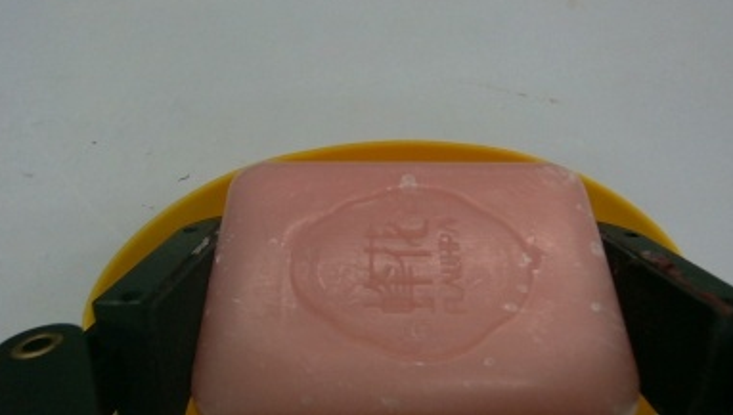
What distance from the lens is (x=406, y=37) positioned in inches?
7.91

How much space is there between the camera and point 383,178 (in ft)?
0.267

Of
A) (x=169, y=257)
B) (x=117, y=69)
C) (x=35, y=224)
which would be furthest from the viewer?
(x=117, y=69)

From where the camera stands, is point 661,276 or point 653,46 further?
point 653,46

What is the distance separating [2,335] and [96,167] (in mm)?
67

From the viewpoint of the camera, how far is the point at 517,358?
2.60 inches

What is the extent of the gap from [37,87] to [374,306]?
200 millimetres

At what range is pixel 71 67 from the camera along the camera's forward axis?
0.623ft

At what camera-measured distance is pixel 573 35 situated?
203 millimetres

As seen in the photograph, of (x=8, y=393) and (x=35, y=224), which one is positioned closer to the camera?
(x=8, y=393)

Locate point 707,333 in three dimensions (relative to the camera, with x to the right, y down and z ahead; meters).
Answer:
(0.051, 0.019, 0.062)

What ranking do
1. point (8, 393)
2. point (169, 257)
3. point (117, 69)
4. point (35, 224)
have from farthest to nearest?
point (117, 69) > point (35, 224) > point (169, 257) > point (8, 393)

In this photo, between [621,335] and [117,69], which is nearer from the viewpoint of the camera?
[621,335]

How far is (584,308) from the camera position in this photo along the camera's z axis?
0.071 m

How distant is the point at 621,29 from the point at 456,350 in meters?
0.209

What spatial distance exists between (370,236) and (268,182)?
0.91 inches

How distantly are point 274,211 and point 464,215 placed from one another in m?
0.036

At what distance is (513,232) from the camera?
0.077m

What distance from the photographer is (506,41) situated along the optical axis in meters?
0.201

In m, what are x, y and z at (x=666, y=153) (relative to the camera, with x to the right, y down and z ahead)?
(0.124, -0.022, 0.172)

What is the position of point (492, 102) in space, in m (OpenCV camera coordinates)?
(0.055, -0.046, 0.183)

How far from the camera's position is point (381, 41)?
0.199 meters
